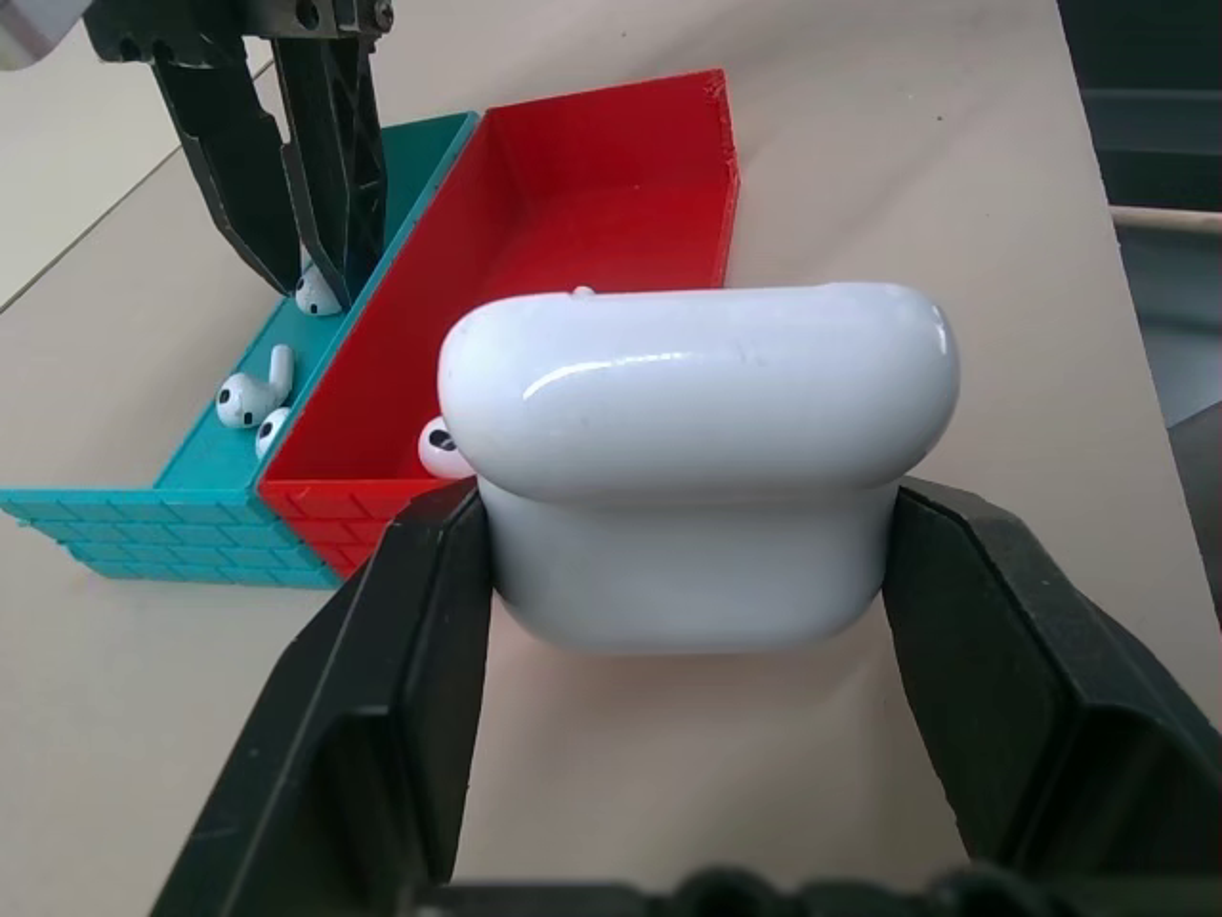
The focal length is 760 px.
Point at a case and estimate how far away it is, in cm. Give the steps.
Pixel: (699, 459)
Endpoints: (476, 477), (916, 463)
Span in pixels = sqrt((916 - 476)^2 + (477 - 463)^2) = 440 px
True span ≈ 4.3 cm
Depth = focal length * true span / span in pixels = 760 * 4.3 / 440 = 7.4 cm
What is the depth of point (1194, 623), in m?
0.11
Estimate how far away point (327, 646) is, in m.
0.07
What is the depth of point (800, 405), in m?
0.07
